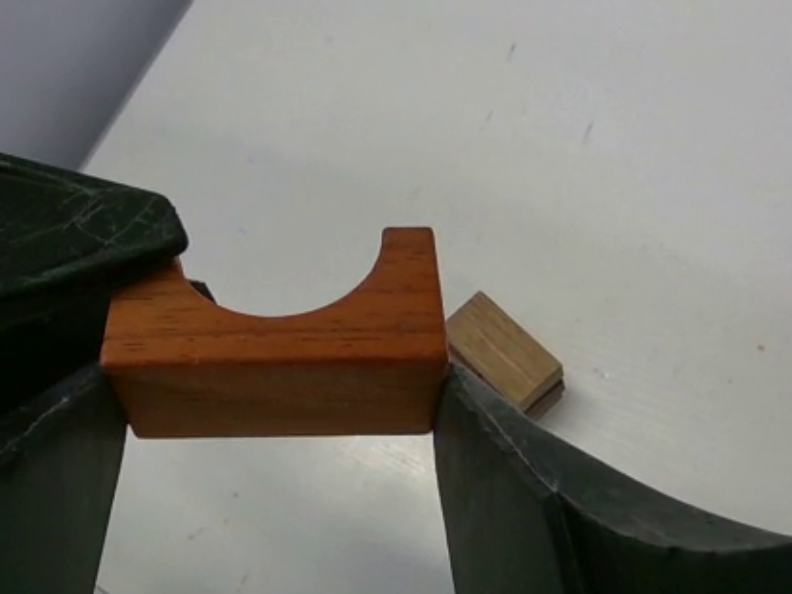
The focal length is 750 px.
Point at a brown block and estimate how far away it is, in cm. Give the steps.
Pixel: (199, 367)
Edges: (105, 338), (442, 329)
Apparent span = sqrt((442 - 105)^2 + (338 - 329)^2) = 337 px
Actual span ≈ 5.9 cm
Distance = focal length * actual span / apparent span = 750 * 5.9 / 337 = 13.1 cm
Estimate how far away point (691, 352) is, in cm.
38.4
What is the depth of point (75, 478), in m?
0.117
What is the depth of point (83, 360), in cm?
16.4
